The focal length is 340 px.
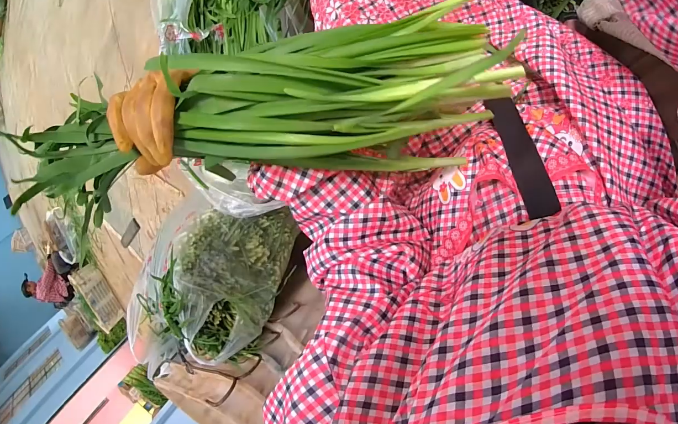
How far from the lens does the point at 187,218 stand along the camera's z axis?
0.847m

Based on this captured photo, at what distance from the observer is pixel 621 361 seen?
0.088 meters

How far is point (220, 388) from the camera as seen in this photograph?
73.4cm

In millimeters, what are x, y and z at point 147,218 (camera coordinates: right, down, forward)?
(-1116, 68, 1744)

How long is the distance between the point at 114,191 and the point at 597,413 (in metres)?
2.356

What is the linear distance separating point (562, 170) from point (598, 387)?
0.224m

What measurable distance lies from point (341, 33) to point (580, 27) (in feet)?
1.713

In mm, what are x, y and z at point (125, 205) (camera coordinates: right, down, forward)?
(-1343, -2, 1818)

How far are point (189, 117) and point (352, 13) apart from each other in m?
0.230

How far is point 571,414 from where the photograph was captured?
0.283 ft

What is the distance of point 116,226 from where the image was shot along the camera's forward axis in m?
2.091

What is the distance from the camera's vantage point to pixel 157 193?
60.55 inches

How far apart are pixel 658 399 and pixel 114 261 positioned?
3.168 metres

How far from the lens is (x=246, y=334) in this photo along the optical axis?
763 mm

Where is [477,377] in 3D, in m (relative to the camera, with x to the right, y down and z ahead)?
(0.063, 0.082, 0.141)

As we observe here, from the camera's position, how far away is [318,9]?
1.196ft

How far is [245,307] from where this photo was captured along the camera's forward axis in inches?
31.05
